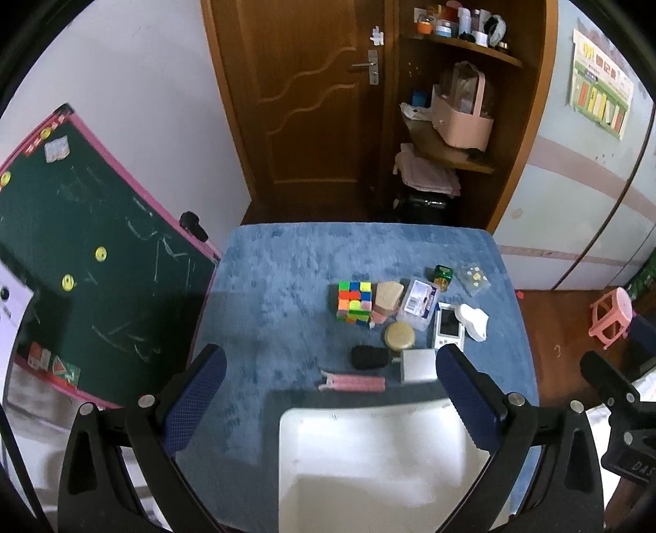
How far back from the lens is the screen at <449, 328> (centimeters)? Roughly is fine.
39 centimeters.
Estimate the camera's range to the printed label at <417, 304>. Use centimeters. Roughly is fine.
41 centimeters.
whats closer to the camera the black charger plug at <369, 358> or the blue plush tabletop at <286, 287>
The black charger plug.
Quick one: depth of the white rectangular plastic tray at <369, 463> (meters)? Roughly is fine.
0.30 meters.
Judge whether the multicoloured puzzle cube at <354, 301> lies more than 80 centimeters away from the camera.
No.
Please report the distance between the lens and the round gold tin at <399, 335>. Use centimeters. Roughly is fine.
40 centimeters.
